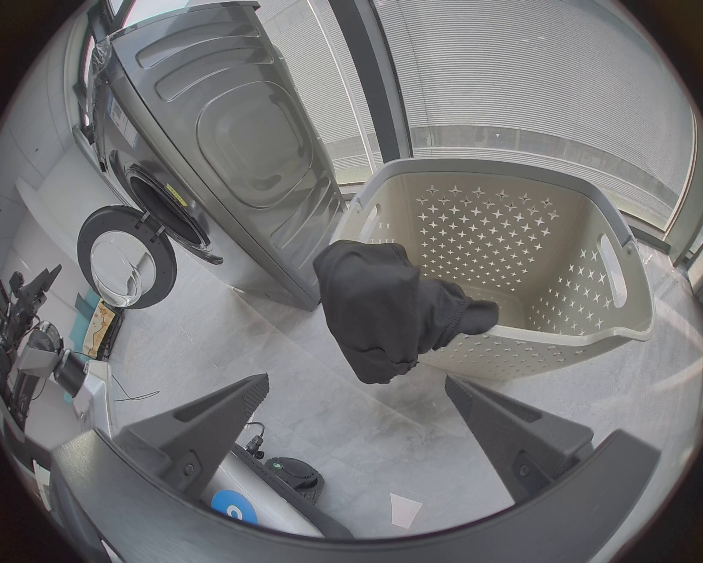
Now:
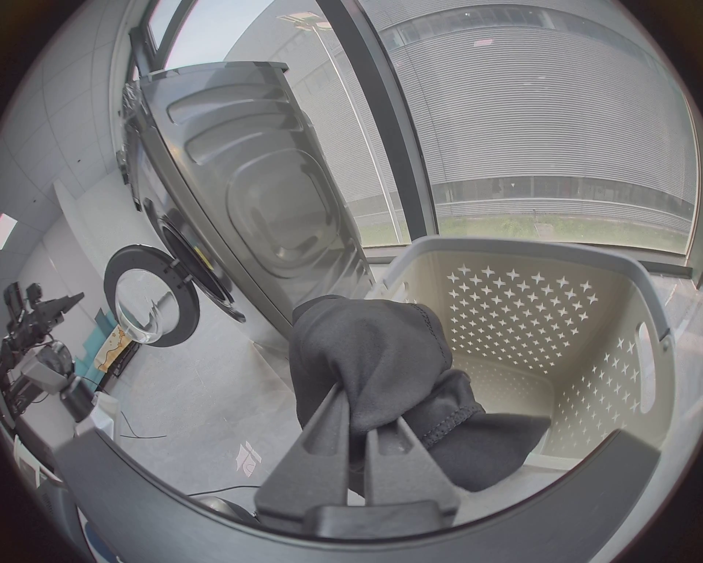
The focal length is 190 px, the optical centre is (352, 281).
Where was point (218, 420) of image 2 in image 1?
[209, 368]
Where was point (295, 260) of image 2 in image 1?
[270, 191]
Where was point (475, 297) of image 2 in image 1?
[443, 218]
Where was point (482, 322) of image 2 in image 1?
[451, 243]
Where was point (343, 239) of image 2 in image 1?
[316, 172]
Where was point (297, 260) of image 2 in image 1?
[272, 190]
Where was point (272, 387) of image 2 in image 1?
[256, 327]
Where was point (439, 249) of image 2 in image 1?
[408, 172]
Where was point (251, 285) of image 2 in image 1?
[228, 219]
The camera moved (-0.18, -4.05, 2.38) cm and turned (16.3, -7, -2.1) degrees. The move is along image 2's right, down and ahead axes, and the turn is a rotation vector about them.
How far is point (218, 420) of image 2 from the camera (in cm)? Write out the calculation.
In image 1: (209, 368)
Lens distortion: too large to triangulate
Estimated depth ≈ 54.6 cm
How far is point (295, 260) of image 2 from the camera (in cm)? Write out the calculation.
In image 1: (270, 191)
Lens distortion: too large to triangulate
Estimated depth ≈ 40.9 cm
